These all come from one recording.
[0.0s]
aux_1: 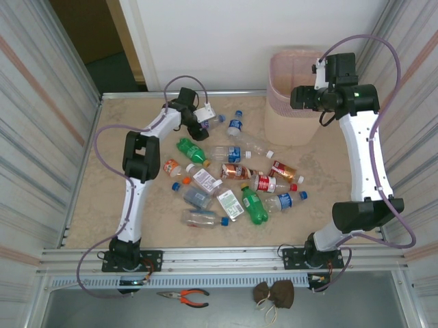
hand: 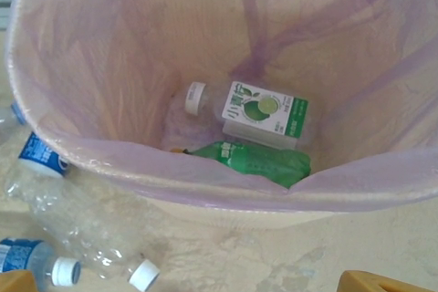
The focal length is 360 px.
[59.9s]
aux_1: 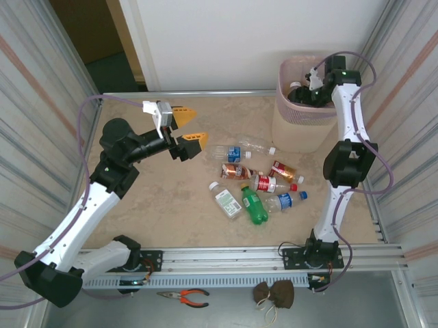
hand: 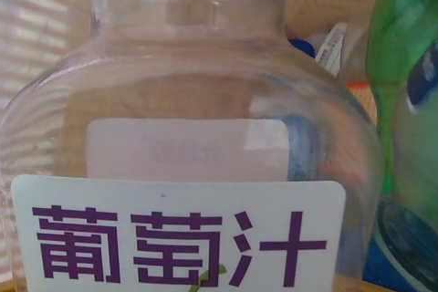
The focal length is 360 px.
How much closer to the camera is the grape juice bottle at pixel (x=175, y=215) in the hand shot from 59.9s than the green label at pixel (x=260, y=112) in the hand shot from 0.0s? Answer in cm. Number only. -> 36.9
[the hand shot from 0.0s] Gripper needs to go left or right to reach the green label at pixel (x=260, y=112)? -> right
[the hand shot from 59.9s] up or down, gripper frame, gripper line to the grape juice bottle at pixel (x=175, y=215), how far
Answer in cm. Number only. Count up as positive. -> +4.0
